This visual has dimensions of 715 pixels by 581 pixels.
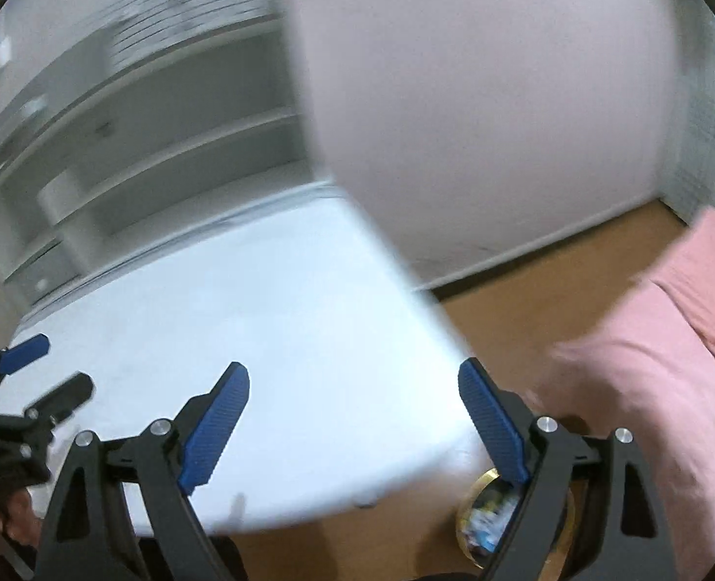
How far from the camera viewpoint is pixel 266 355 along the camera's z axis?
243 millimetres

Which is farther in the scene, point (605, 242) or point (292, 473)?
point (605, 242)

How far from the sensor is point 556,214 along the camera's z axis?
3.592ft

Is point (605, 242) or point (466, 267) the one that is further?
point (605, 242)

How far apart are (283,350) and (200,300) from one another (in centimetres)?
12.9

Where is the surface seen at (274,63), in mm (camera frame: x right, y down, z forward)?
(-151, -417, 422)

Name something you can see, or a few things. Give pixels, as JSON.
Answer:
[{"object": "pink-covered bed", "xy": [671, 357]}, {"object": "round gold-rimmed trash bin", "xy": [481, 524]}]

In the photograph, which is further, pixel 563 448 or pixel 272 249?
pixel 272 249

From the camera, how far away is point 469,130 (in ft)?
2.315

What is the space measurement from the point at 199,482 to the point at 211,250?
0.356 m

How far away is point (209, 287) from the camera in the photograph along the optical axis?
0.314 metres

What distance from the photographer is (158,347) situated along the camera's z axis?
0.255 m

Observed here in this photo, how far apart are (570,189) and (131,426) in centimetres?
151.8

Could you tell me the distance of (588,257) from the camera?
48.15 inches

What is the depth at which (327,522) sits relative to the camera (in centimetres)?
61.0

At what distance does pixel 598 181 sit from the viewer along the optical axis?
1.073m

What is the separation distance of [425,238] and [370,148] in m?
0.356

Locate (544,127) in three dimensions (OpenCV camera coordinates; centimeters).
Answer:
(64.3, -55.7, 77.4)
